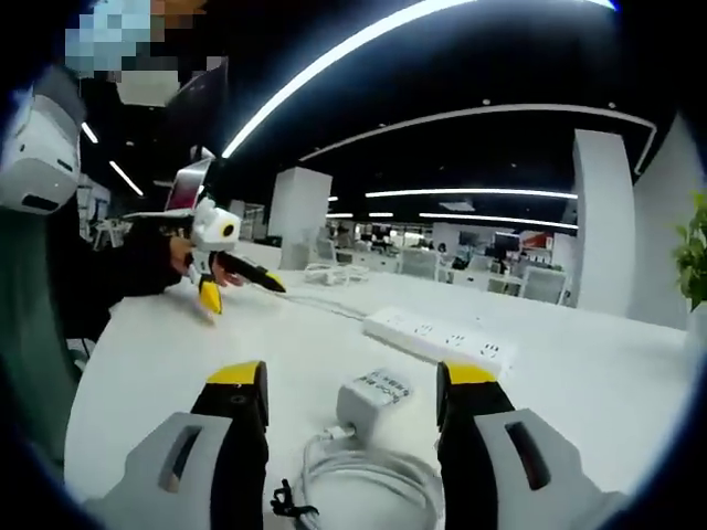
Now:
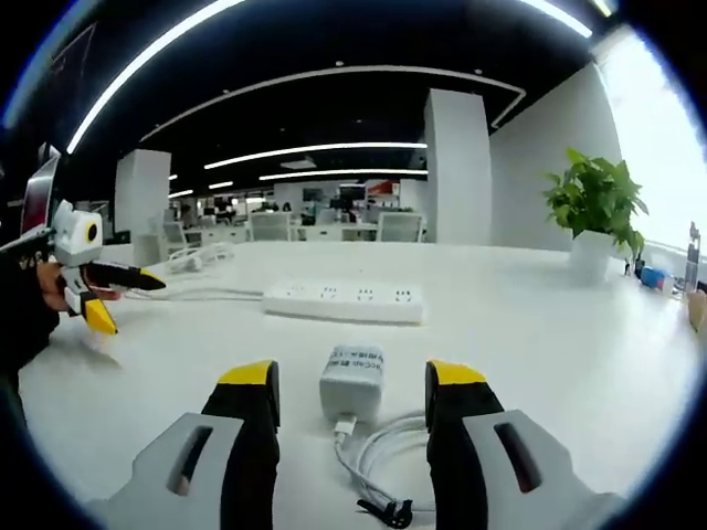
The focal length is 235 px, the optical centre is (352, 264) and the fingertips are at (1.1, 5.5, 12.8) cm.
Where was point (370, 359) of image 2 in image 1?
[395, 388]
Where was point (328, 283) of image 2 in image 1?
[430, 321]
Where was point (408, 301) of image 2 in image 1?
[491, 357]
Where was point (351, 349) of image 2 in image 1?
[388, 375]
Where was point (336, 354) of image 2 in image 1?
[372, 374]
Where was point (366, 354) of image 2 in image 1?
[395, 383]
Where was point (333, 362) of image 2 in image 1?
[363, 377]
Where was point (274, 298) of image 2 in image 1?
[372, 321]
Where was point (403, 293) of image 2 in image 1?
[492, 347]
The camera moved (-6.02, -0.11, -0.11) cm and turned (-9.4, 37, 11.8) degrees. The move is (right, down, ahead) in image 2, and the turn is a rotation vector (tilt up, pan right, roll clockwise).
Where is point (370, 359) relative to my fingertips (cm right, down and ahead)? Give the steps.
Match in image 1: (395, 388)
Lens distortion: large, but it mostly cancels out here
Corrected for the turn = (395, 388) rotated by (9.4, -37, -11.8) degrees = (260, 352)
Shift in x = 260 − 370 = -110 px
Pixels from centre = 260 − 352 = -92 px
Depth = (focal length × move right − pixels from centre × move ahead) / shift = (235 × (-6.02) − (-92) × (-0.11)) / (-110) = (-1414.7 − 10.12) / (-110) = -1424.82 / (-110) = 13.0 cm
Right of the camera ≈ 1.1 cm
Down from the camera ≈ 5.6 cm
From the fingertips = (right, down, depth) − fingertips = (1.1, 5.6, 13.0) − (1.1, 5.5, 12.8) = (0.0, 0.1, 0.2) cm
Between the fingers? yes
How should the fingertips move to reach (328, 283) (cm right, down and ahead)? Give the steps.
Match in image 1: (430, 321)
Lens distortion: too large to triangulate
Depth by eye ≈ 31.6 cm
Right of the camera = (x − centre x) × depth / focal length = (328 − 352) × 31.6 / 235 = -3.2 cm
Down from the camera = (y − centre y) × depth / focal length = (283 − 264) × 31.6 / 235 = 2.6 cm
From the fingertips = (right, down, depth) − fingertips = (-3.2, 2.6, 31.6) − (1.1, 5.5, 12.8) = (-4.3, -2.9, 18.8) cm
Between the fingers? no
